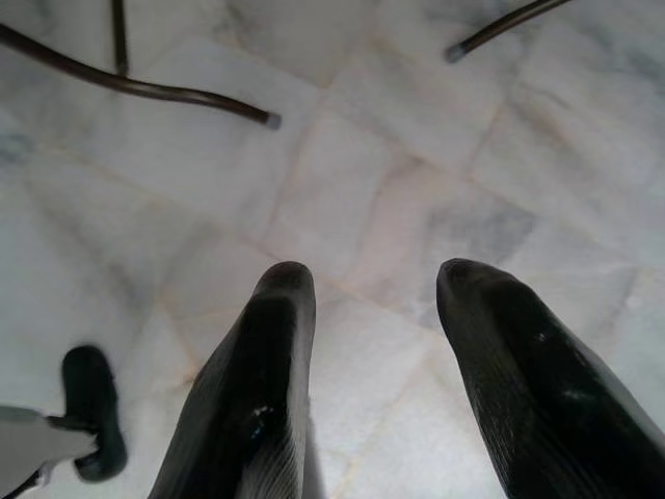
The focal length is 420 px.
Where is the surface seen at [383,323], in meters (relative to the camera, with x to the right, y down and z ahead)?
(0.079, 0.120, 0.658)

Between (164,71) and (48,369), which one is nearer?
(48,369)

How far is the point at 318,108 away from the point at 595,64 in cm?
55.5

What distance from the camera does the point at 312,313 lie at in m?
0.096

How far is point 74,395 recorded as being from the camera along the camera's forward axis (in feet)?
1.963

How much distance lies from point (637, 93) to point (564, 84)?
15.4cm

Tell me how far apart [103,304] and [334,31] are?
0.611 m

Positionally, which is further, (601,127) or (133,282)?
(601,127)

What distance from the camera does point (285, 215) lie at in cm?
67.6

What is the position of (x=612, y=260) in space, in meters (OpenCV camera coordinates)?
(0.458, 0.022, 0.688)

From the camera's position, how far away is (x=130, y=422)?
62.2cm

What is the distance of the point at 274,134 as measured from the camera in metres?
0.701

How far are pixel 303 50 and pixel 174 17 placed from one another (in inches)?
10.51

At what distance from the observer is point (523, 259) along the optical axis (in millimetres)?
679

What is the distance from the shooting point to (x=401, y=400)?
25.29 inches

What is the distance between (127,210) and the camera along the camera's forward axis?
2.213ft

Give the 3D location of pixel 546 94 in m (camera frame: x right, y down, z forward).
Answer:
(0.391, -0.280, 0.770)

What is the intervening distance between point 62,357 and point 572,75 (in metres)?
1.006

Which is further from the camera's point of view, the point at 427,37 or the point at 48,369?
the point at 427,37

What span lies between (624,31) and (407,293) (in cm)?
70.0

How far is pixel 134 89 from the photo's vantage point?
0.575m
